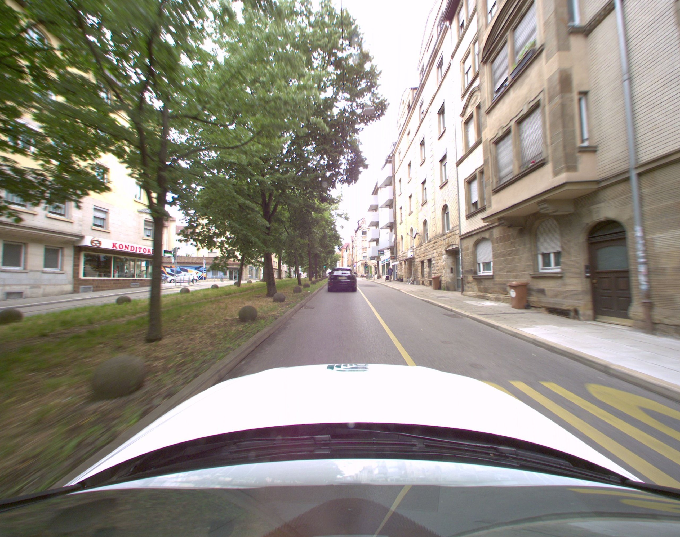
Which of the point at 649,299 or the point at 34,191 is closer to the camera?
the point at 649,299

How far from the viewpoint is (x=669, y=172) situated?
4945mm

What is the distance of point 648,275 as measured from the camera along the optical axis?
5341 millimetres

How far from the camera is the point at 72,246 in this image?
17.8 metres

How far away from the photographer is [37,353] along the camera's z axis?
4.39 meters

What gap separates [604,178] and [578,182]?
0.47 metres

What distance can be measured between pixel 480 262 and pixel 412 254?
11625mm

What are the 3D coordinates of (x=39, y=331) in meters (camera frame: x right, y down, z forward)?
(-6.81, 1.42, 5.99)

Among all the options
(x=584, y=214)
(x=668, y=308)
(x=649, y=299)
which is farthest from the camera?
(x=584, y=214)

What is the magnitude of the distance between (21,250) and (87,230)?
13.0 ft

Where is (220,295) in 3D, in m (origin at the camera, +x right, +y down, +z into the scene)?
(-6.23, 1.40, 13.65)

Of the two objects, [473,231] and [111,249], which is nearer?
[473,231]

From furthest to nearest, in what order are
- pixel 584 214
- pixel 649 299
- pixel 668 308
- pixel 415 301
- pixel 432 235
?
1. pixel 432 235
2. pixel 415 301
3. pixel 584 214
4. pixel 649 299
5. pixel 668 308

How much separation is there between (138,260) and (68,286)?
8.29 meters

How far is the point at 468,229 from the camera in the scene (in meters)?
13.2

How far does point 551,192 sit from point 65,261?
85.7 ft

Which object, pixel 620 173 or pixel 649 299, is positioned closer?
pixel 649 299

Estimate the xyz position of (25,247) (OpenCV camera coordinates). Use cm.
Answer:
(-1837, -119, 1541)

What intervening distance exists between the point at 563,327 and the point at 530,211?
4242mm

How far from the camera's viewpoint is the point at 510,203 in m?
8.55

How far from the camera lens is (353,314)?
860 cm

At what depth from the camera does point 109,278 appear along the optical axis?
2033 centimetres

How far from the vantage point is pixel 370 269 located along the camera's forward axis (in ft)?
236
